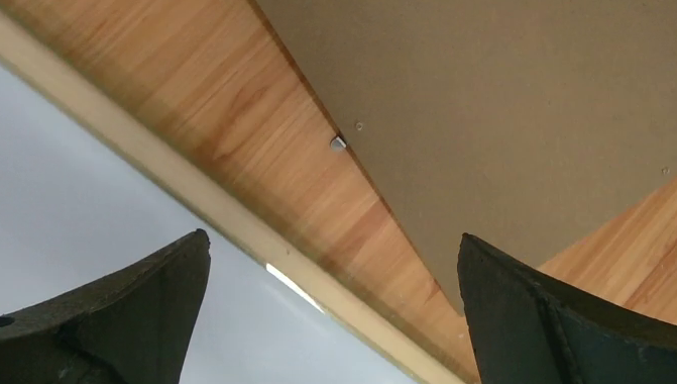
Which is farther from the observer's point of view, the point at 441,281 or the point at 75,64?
the point at 441,281

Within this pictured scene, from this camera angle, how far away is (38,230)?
0.21 m

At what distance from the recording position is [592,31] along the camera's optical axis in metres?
0.25

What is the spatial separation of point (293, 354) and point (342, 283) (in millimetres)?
52

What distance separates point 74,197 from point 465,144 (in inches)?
8.44

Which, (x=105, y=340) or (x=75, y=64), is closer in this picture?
(x=105, y=340)

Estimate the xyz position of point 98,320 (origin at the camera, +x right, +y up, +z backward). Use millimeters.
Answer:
(-44, -24, -79)

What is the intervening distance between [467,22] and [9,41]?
0.724ft

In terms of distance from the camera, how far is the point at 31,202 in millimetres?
211

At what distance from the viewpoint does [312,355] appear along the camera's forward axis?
264 mm

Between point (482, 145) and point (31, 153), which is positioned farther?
point (482, 145)

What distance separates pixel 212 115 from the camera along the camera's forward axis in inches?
8.99

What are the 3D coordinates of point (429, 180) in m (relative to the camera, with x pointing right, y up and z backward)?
(0.054, 0.007, -0.262)

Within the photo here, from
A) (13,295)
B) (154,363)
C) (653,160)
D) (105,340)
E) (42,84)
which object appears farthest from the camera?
(653,160)

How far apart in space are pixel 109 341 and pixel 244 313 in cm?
17.2

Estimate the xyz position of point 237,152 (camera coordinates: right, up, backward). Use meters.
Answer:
(-0.054, 0.021, -0.235)

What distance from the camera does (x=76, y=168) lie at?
21.4 centimetres

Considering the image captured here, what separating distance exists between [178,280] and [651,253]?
1.160 feet

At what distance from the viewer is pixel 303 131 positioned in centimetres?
24.3

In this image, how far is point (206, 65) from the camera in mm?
224

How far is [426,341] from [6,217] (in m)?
0.25

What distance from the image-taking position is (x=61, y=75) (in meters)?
0.19

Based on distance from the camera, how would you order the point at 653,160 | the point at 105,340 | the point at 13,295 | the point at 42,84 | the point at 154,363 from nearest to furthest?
the point at 105,340 < the point at 154,363 < the point at 42,84 < the point at 13,295 < the point at 653,160
